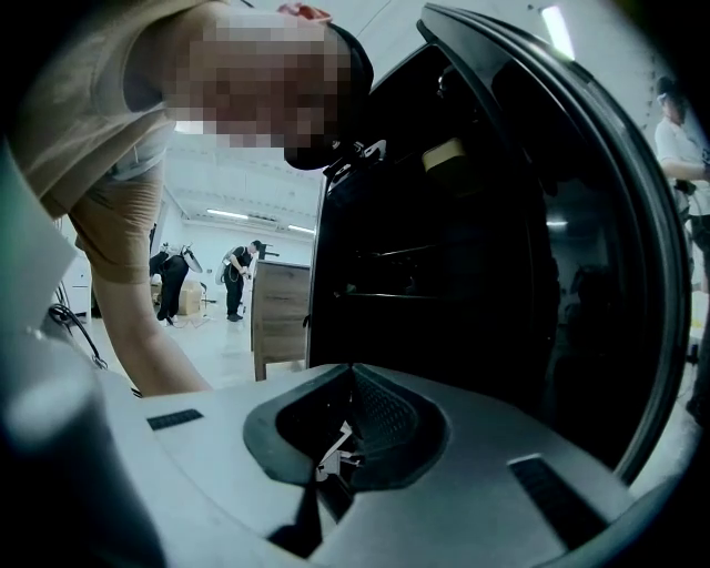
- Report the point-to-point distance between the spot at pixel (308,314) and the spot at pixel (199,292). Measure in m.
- 4.20 m
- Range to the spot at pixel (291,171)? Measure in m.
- 2.98 m
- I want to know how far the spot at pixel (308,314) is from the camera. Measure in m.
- 0.33 m
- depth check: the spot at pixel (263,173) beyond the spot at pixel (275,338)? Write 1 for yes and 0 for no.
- 1
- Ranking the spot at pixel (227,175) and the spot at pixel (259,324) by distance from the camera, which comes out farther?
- The spot at pixel (227,175)
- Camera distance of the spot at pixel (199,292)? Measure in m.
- 2.89 m
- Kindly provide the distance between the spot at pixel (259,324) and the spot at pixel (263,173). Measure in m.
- 3.47 m
